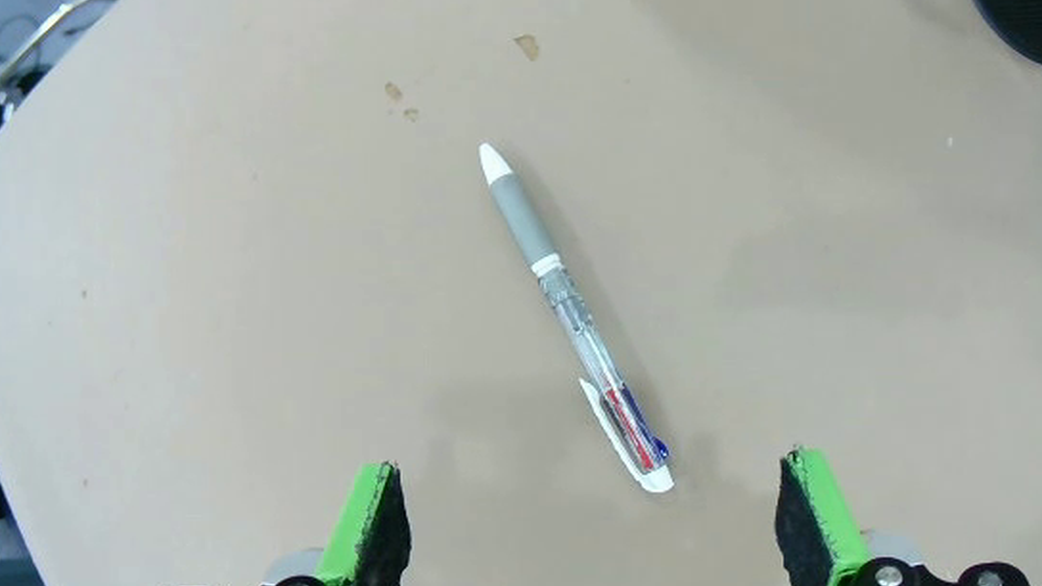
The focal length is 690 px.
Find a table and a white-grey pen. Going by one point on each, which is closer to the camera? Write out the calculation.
Table: at (244, 198), depth ≈ 27.5 cm
White-grey pen: at (566, 316), depth ≈ 24.2 cm
Depths: 24.2 < 27.5
Closer to the camera: white-grey pen
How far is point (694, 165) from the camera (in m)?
0.250
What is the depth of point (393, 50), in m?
0.272
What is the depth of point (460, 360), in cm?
25.4
